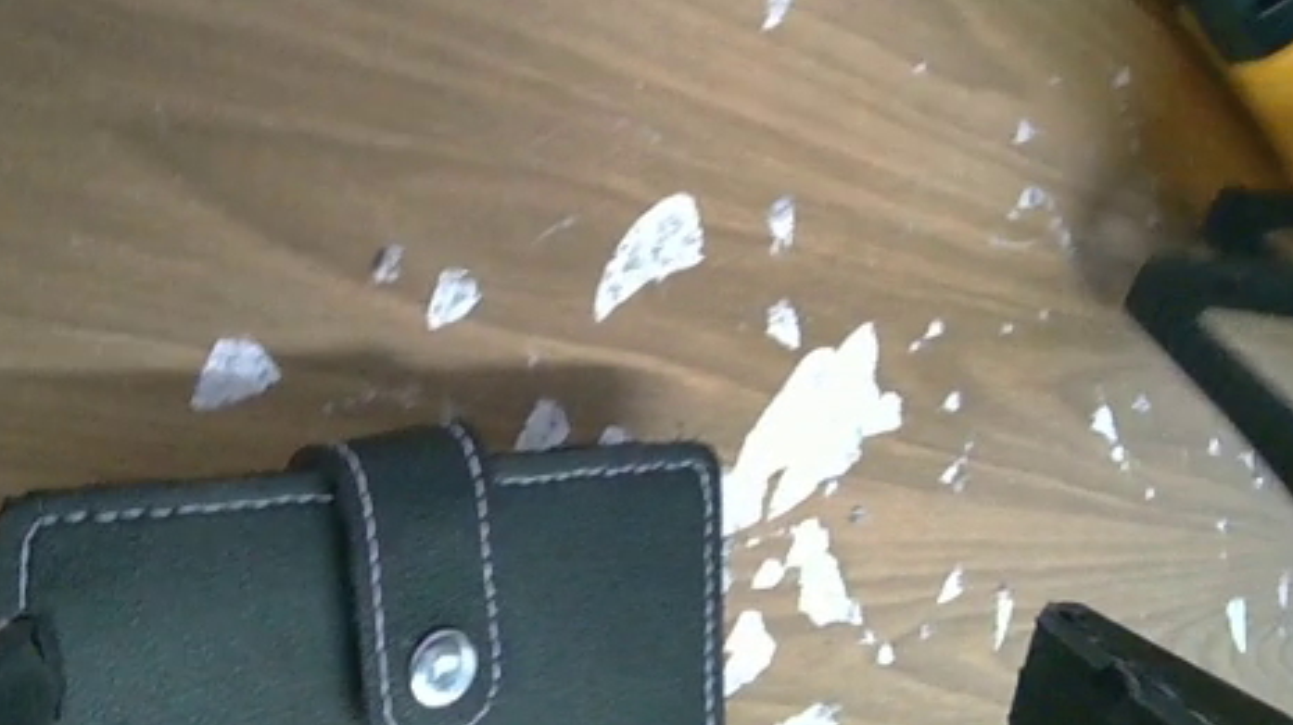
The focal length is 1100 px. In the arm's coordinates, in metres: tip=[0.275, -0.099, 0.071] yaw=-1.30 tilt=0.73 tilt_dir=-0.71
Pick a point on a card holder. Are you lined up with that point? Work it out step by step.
Card holder: at (198, 698)
Spot straight below the gripper: (315, 558)
Gap right in the image ≈ -0.014 m
Gap up in the image ≈ -0.014 m
Image right, in the arm's axes = (cos(yaw), sin(yaw)) = (cos(-1.30), sin(-1.30)) = (0.267, -0.964)
Image up, in the arm's axes = (-sin(yaw), cos(yaw)) = (0.964, 0.267)
Move = gap right × image right + gap up × image up = -0.014 × (0.267, -0.964) + (-0.014) × (0.964, 0.267) = (-0.017, 0.010) m
Target = tip + move = (0.275, -0.099) + (-0.017, 0.010) = (0.258, -0.089) m
Length of the move = √((-0.017)² + 0.010²) = 0.01972 m
Lined up (within 0.02 m)? 0.01972 < 0.02, so yes
